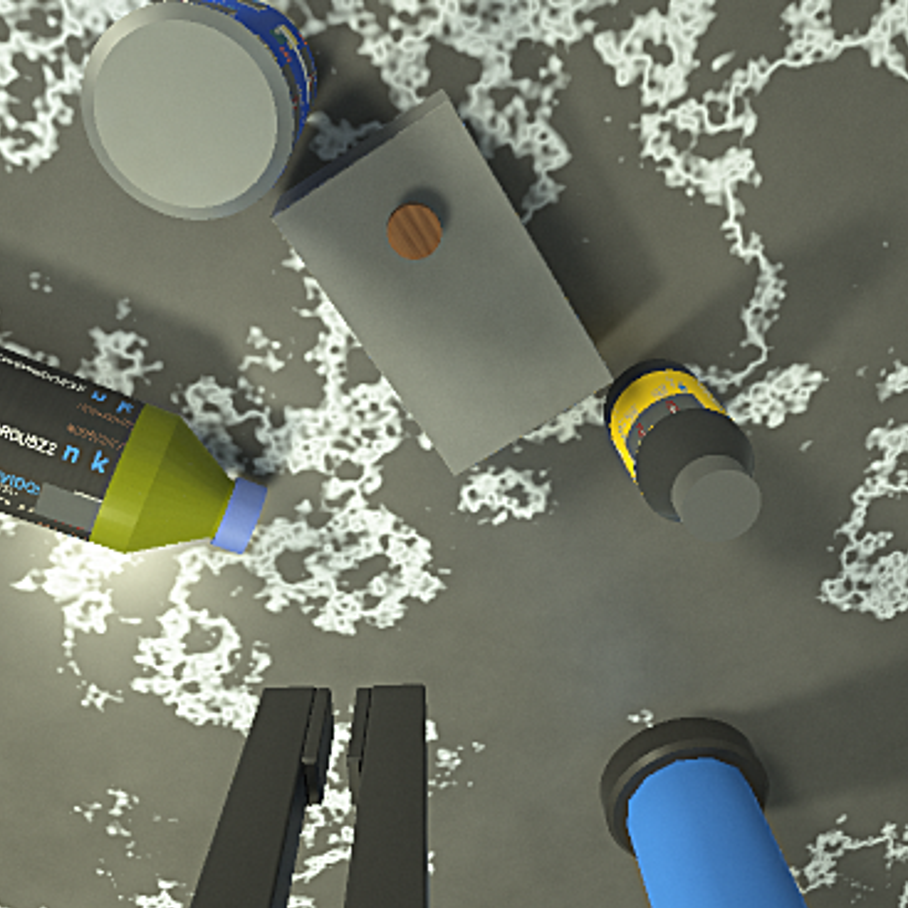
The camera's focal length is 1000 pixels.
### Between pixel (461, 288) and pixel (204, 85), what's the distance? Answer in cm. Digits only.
14

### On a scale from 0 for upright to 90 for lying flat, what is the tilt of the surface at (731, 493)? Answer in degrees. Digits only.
90

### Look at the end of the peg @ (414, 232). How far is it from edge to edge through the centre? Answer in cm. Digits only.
2

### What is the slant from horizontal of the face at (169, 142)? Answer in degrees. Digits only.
0

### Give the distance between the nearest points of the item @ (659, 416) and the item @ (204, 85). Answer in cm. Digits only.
17

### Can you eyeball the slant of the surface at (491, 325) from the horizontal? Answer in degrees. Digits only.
0

